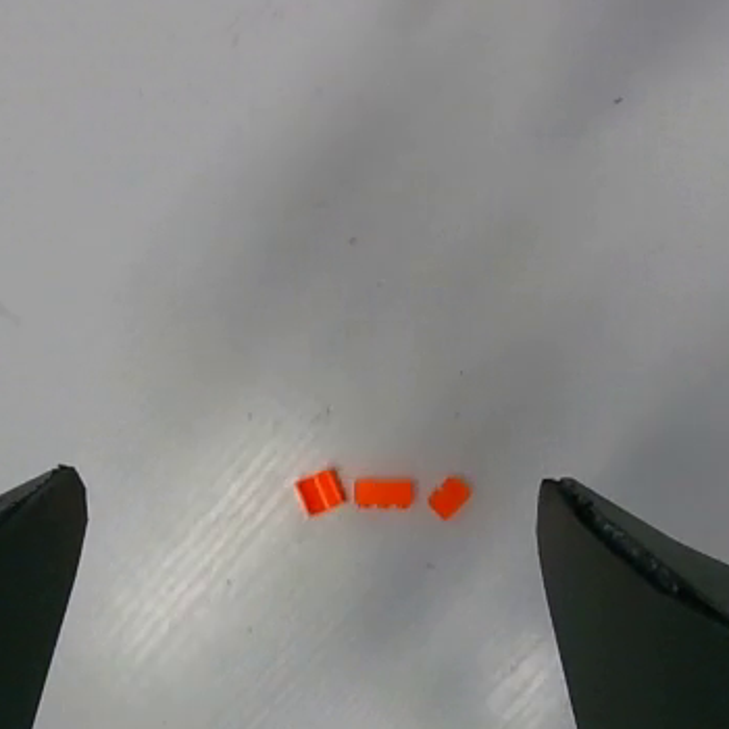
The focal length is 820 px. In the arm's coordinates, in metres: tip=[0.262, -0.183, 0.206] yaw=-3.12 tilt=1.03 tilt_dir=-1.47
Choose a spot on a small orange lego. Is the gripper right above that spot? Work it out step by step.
Small orange lego: at (453, 492)
Where the gripper would land: (390, 501)
Offset right in the picture ~ 0.026 m
Offset up in the picture ~ 0.003 m
Picture right, in the arm's axes = (cos(yaw), sin(yaw)) = (cos(-3.12), sin(-3.12)) = (-1.000, -0.022)
Picture up, in the arm's axes = (-sin(yaw), cos(yaw)) = (0.022, -1.000)
Move = offset right * picture right + offset up * picture up = 0.026 * (-1.000, -0.022) + 0.003 * (0.022, -1.000) = (-0.026, -0.004) m
Target = tip + move = (0.262, -0.183) + (-0.026, -0.004) = (0.236, -0.187) m
Distance to move = sqrt((-0.026)**2 + (-0.004)**2) = 0.026 m
Lined up (within 0.02 m)? 0.026 >= 0.02, so no
